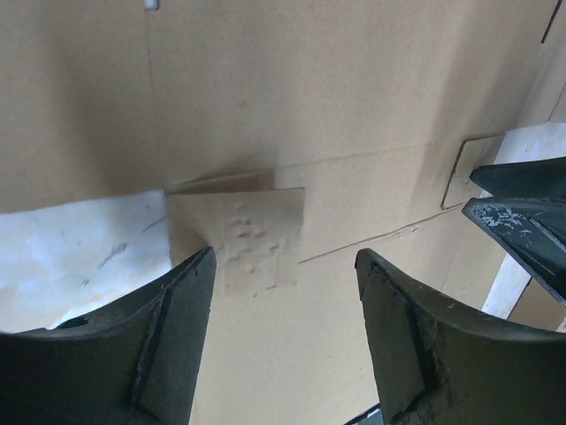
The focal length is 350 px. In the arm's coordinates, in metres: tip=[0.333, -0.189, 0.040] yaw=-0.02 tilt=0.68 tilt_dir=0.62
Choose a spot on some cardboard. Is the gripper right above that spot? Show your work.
Cardboard: at (354, 106)
Spot straight below the gripper: (258, 229)
Offset right in the image: about 0.054 m
Offset up in the image: about 0.053 m
Image right, in the arm's axes = (cos(yaw), sin(yaw)) = (cos(-0.02), sin(-0.02)) = (1.000, -0.020)
Image up, in the arm's axes = (-sin(yaw), cos(yaw)) = (0.020, 1.000)
Move = offset right * image right + offset up * image up = 0.054 * (1.000, -0.020) + 0.053 * (0.020, 1.000) = (0.055, 0.052) m
New position = tip + move = (0.333, -0.189) + (0.055, 0.052) = (0.388, -0.137) m
Length of the move = sqrt(0.055^2 + 0.052^2) = 0.076 m
Lined up (within 0.02 m)? 0.076 >= 0.02, so no
